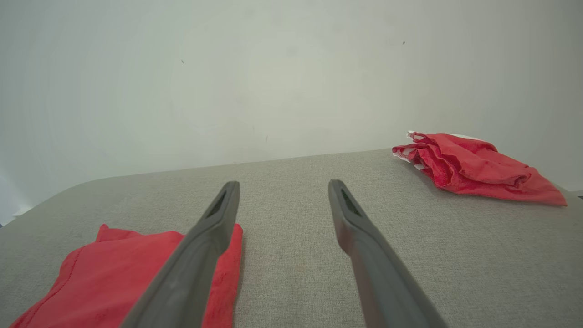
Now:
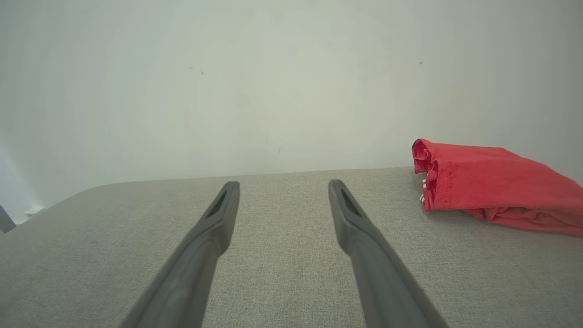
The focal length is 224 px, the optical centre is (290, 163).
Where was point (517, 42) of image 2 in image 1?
[498, 18]
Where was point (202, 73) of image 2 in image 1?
[182, 62]
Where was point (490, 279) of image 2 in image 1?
[466, 250]
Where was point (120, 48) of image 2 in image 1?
[96, 40]
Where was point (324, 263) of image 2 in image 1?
[306, 243]
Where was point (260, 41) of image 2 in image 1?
[240, 26]
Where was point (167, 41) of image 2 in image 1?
[144, 30]
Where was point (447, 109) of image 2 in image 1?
[430, 89]
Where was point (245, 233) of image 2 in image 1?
hidden
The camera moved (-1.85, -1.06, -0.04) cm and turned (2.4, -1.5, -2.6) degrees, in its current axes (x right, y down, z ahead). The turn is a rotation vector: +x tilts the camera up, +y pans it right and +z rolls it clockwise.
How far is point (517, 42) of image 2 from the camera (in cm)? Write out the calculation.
Match in image 1: (498, 18)
Lens distortion: too large to triangulate
Depth by eye ≈ 49.5 cm
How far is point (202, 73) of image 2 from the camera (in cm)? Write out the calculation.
Match in image 1: (182, 62)
Lens distortion: small
Corrected for the turn = (182, 62) rotated by (-2.4, 1.5, 2.6) degrees = (195, 70)
Parallax in x = 195 − 202 = -7 px, too small to triangulate
Depth by eye ≈ 62.4 cm
